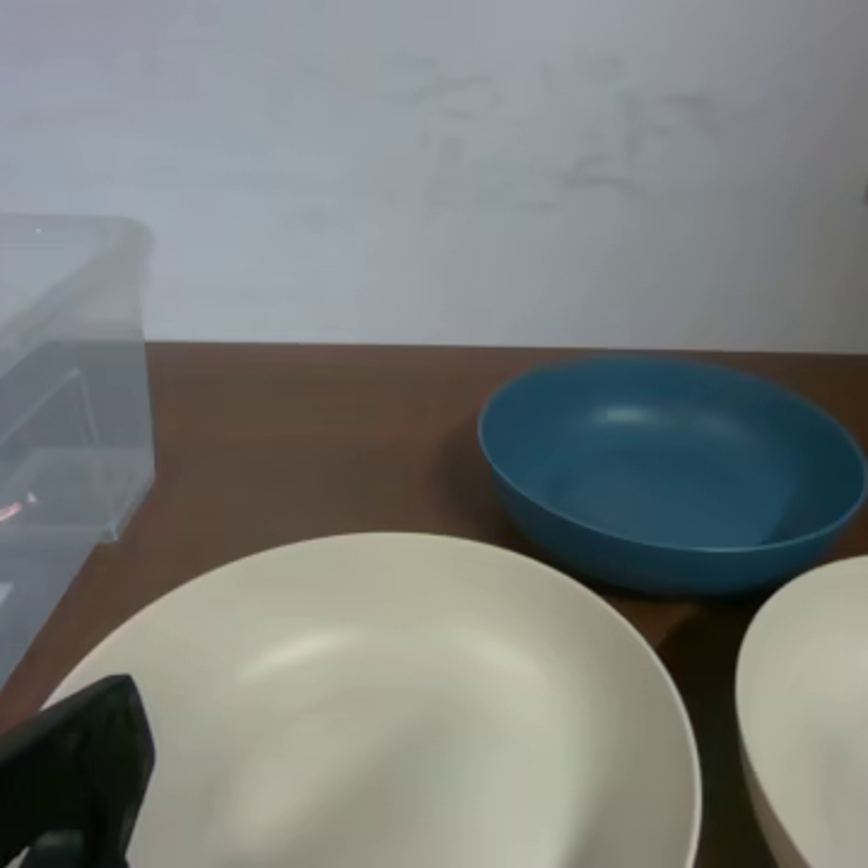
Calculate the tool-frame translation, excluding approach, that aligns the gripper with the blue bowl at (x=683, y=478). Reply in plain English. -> To center the blue bowl at (x=683, y=478) on the tool axis, the gripper moves 9.3 cm to the right and 14.8 cm down.
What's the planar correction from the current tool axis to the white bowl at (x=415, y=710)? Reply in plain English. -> The gripper should go 4.4 cm to the left and 15.8 cm down.
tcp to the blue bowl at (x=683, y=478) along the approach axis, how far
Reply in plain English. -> About 34.2 cm, forward only.
